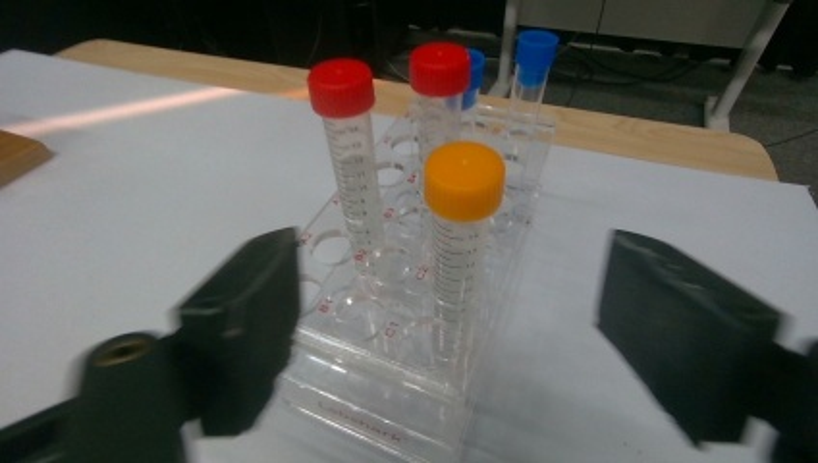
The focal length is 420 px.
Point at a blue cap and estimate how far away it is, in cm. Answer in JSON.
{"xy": [537, 43], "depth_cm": 16.9}
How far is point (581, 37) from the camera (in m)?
1.861
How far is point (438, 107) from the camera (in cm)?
14.6
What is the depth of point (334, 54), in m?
1.551
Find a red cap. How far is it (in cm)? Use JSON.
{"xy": [338, 81], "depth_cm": 12.9}
